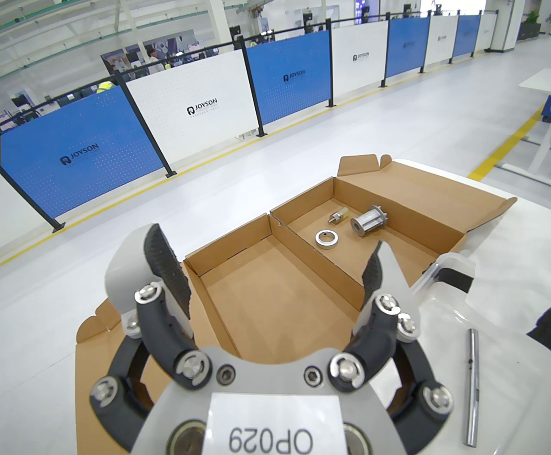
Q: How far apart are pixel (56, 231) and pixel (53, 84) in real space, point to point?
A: 2.49m
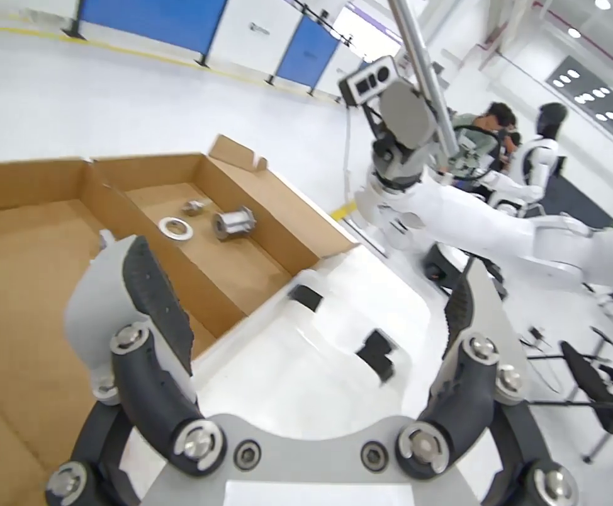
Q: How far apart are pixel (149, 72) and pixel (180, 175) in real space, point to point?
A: 2.69m
